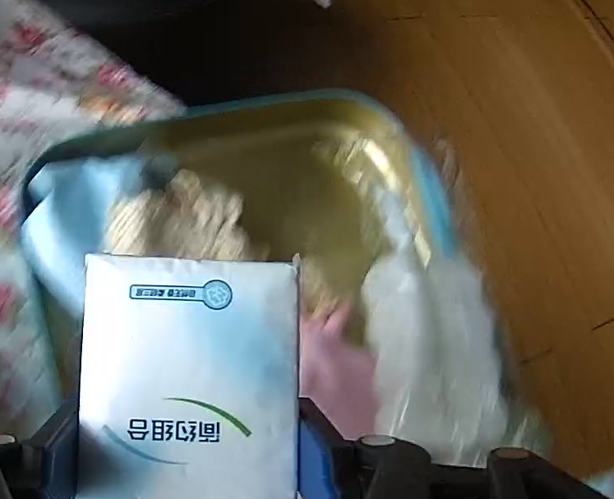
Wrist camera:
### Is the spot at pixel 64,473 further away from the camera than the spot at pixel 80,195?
no

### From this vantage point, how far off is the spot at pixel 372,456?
approx. 10.7 centimeters

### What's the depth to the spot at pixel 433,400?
approx. 21.5 centimeters

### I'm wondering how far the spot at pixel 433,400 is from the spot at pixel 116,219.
approx. 13.7 centimeters

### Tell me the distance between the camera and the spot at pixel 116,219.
approx. 22.8 centimeters

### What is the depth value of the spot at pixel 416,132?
approx. 84.7 centimeters

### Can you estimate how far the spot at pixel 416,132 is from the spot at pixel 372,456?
approx. 78.0 centimeters

